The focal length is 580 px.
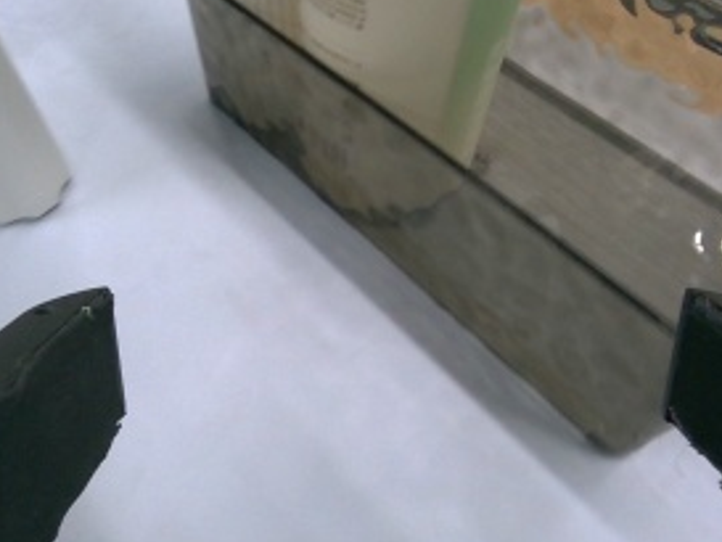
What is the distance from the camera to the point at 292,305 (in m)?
0.236

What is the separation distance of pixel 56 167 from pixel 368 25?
0.528 feet

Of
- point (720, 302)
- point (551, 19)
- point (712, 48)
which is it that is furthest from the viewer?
point (551, 19)

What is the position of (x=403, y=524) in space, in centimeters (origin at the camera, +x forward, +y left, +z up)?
(19.2, -1.4, -8.5)

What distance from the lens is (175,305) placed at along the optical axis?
23.4 cm

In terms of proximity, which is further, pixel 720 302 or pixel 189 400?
pixel 189 400

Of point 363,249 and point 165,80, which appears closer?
point 363,249

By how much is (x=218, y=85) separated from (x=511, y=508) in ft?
0.745

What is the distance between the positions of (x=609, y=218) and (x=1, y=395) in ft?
0.859

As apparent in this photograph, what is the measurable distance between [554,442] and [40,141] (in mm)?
240

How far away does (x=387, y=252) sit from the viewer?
0.246 meters

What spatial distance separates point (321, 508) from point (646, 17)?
24.9 centimetres

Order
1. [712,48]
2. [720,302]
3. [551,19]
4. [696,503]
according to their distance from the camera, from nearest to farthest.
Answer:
[720,302]
[696,503]
[712,48]
[551,19]

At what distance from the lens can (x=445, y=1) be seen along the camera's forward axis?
17.2 centimetres

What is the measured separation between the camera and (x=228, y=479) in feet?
0.647

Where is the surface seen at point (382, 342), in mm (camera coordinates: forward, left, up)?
(229, -8, -28)

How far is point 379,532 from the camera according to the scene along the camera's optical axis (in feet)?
0.625

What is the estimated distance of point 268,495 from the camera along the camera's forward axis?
0.195 metres

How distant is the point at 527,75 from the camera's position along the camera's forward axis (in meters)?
0.322

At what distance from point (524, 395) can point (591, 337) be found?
2.05 inches

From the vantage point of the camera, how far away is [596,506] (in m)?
0.199

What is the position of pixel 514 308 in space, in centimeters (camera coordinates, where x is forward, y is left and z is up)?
(19.8, -5.2, -1.3)
